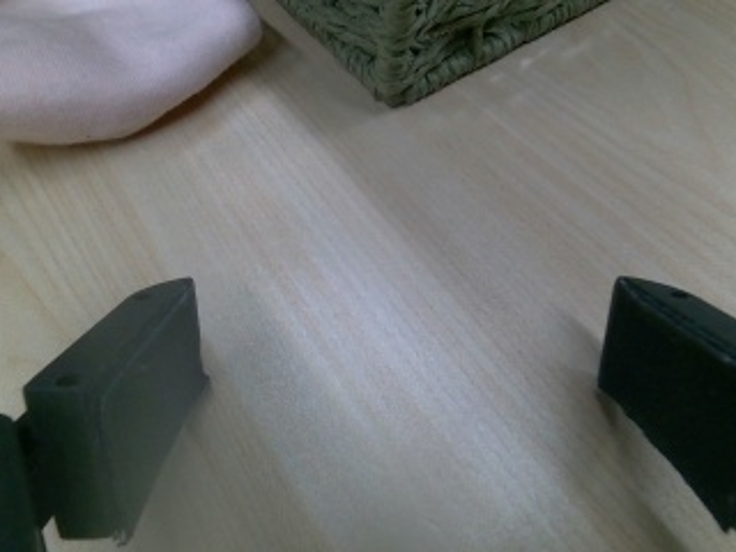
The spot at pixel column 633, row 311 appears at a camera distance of 0.076 m.
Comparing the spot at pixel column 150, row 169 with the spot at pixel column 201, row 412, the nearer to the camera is the spot at pixel column 201, row 412.
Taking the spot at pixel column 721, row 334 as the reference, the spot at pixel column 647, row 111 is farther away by 0.069 m.
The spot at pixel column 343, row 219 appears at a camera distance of 0.117 m.
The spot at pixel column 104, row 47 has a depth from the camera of 0.125 m.
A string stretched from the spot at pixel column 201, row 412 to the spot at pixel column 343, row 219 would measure 0.052 m.
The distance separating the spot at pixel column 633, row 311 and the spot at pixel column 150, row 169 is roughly 0.111 m.
